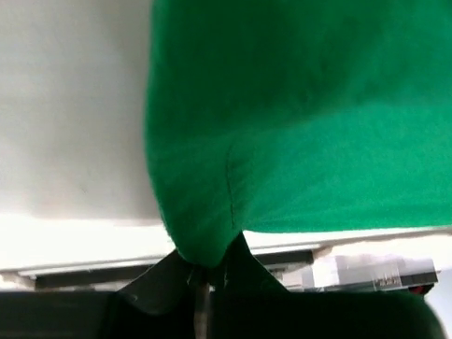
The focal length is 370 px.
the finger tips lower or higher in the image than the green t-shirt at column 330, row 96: lower
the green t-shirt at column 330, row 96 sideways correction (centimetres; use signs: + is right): 3
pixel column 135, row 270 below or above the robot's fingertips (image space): below
